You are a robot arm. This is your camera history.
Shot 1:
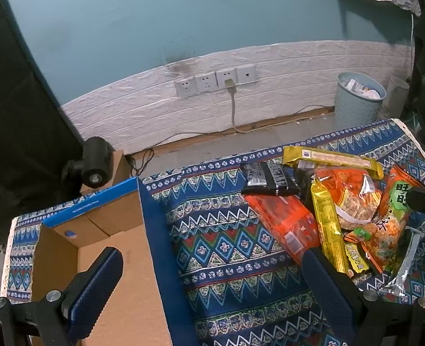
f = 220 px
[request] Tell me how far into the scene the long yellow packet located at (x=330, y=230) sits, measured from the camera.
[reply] Around 26.3 cm.
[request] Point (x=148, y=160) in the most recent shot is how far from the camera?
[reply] Around 104.9 cm.
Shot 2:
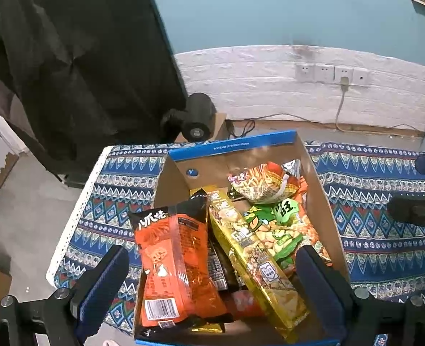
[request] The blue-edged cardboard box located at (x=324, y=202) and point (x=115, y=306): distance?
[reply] Around 36.6 cm.
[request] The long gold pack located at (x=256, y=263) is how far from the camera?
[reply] Around 22.2 cm.
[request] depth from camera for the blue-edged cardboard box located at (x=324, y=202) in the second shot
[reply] Around 24.4 cm.
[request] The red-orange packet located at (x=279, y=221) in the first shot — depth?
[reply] Around 31.3 cm.
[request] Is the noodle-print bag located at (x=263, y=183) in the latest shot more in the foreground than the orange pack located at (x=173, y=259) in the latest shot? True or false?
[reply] False.
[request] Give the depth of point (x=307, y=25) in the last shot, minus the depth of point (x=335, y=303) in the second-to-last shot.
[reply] 57.0 cm.
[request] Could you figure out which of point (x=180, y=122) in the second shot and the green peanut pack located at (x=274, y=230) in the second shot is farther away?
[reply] Point (x=180, y=122) in the second shot.
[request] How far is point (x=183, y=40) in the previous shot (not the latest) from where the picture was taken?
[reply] Around 70.3 cm.
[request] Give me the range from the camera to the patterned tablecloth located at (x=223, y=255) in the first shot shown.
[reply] Around 32.5 cm.
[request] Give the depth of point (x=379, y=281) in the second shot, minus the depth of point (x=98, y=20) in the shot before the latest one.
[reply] -32.8 cm.
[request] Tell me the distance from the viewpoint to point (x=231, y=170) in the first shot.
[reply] Around 42.8 cm.
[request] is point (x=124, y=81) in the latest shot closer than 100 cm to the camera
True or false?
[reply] True.
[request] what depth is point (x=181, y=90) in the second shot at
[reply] Around 94.3 cm.
